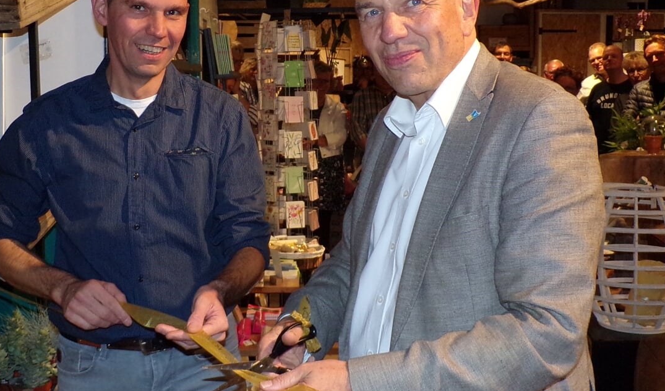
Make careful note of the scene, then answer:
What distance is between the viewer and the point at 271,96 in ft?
17.6

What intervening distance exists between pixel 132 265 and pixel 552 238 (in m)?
1.17

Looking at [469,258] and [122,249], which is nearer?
[469,258]

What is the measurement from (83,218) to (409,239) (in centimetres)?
98

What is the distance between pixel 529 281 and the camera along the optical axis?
1382mm

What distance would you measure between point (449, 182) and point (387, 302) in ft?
0.89

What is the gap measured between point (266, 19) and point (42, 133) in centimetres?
348

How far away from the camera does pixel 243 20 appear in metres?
11.8

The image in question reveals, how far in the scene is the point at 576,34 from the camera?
40.4 feet

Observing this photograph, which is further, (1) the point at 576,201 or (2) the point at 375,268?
(2) the point at 375,268

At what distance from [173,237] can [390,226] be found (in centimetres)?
75

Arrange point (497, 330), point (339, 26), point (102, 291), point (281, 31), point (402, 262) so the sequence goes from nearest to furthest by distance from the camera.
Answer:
1. point (497, 330)
2. point (402, 262)
3. point (102, 291)
4. point (281, 31)
5. point (339, 26)

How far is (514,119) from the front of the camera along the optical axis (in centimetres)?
148

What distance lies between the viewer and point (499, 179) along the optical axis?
1.47 m

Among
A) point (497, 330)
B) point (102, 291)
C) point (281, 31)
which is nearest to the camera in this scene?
point (497, 330)

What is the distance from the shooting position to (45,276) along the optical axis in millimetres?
2156

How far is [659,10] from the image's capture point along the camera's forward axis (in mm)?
12024

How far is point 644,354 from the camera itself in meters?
3.24

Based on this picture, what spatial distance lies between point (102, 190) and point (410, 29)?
3.25 ft

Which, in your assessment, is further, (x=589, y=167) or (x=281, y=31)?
(x=281, y=31)

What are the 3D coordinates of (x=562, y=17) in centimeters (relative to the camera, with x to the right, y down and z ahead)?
(321, -249, 1229)

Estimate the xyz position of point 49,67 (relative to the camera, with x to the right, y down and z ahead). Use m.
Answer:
(-1.07, -0.48, 3.25)

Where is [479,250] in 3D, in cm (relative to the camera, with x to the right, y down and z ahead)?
(25, 9, 147)
